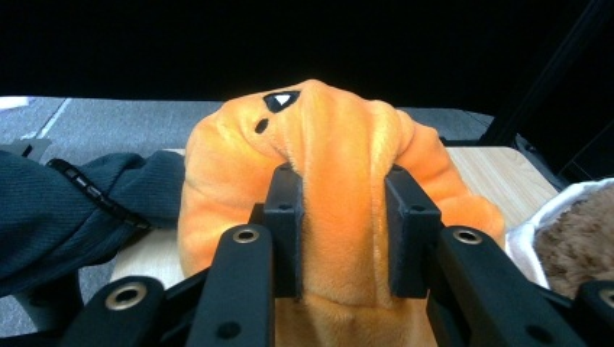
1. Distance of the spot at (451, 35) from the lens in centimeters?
113.9 cm
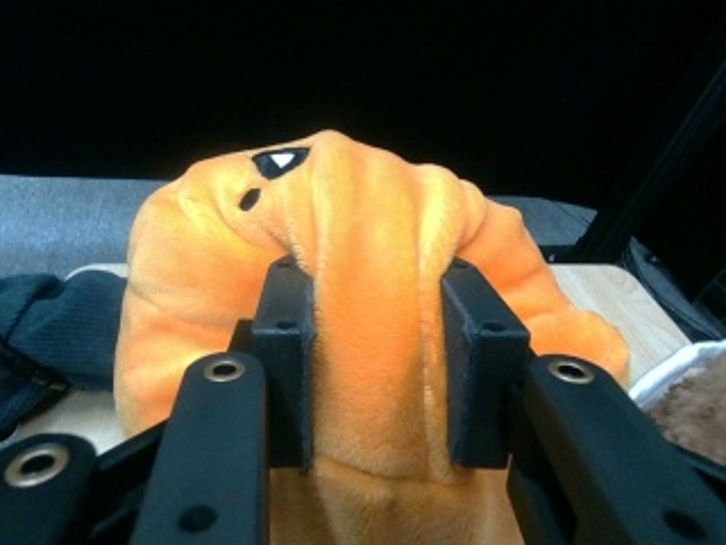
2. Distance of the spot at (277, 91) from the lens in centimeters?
111.2 cm
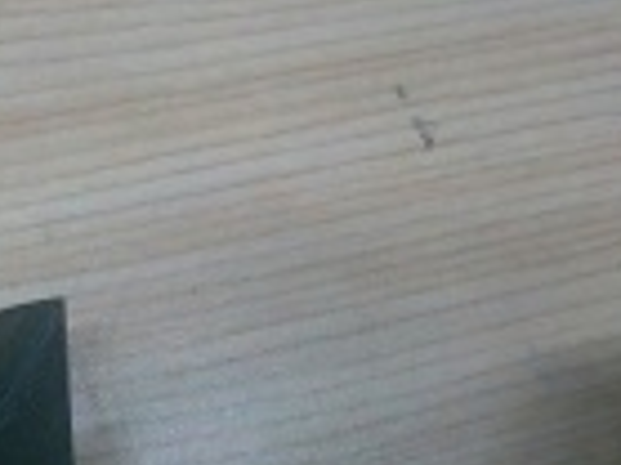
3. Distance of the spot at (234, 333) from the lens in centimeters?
11.7 cm
